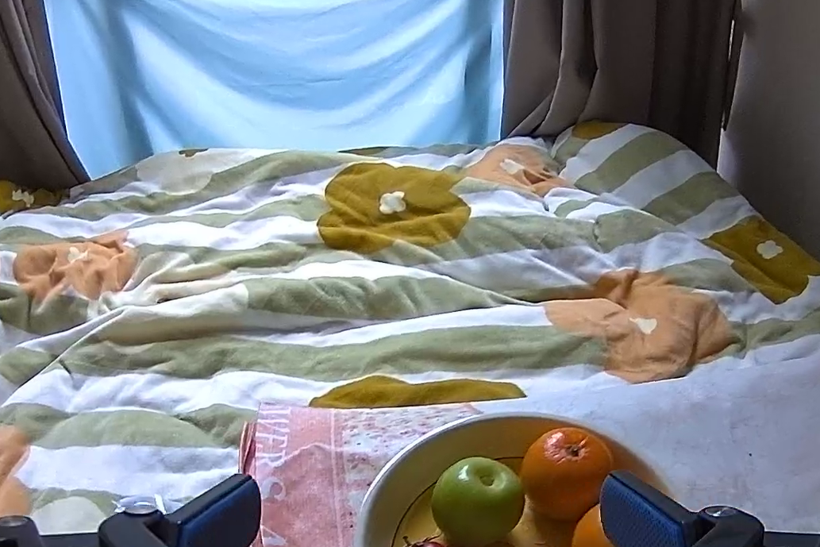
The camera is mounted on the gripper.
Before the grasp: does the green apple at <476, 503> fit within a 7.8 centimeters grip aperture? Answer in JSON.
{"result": true}
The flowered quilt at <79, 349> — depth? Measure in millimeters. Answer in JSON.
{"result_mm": 770}
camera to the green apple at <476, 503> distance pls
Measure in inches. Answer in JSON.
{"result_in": 12.5}
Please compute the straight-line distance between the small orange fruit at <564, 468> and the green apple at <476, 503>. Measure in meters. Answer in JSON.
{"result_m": 0.060}
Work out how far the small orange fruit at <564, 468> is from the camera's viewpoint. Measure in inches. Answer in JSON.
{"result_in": 13.3}
